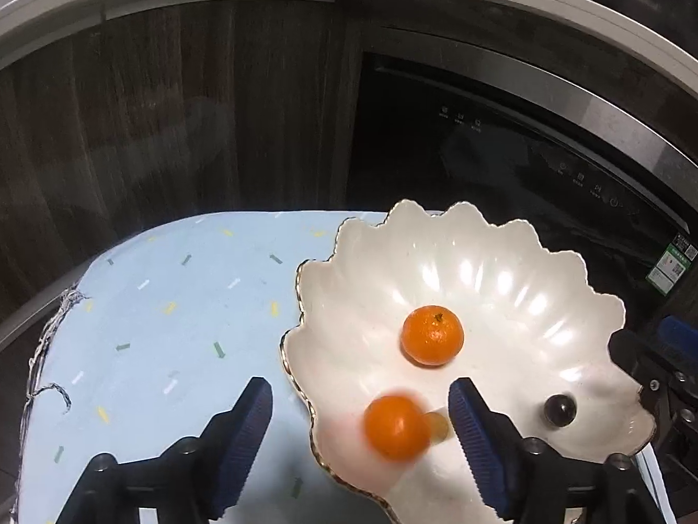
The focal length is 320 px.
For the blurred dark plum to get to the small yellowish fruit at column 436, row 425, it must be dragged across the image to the left.
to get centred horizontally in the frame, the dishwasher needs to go left.
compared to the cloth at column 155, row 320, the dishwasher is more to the right in this shot.
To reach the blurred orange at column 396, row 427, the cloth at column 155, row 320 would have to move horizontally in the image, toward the right.
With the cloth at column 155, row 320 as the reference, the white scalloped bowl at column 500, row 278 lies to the right in the picture.
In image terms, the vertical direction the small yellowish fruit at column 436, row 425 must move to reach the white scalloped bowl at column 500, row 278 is up.
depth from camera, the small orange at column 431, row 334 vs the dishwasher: closer
